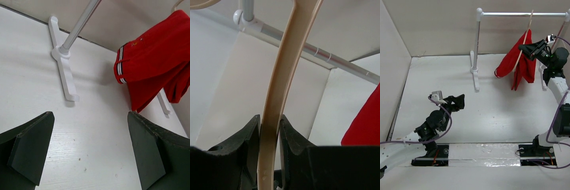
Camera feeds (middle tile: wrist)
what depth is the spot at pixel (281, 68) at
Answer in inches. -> Roughly 4.2 in
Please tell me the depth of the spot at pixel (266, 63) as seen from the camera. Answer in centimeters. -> Roughly 88.0 cm
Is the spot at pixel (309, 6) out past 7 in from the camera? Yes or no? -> No
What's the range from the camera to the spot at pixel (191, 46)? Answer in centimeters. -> Roughly 80.8 cm
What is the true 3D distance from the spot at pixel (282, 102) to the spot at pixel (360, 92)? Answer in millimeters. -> Roughly 593 mm
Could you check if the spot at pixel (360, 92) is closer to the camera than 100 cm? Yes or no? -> Yes
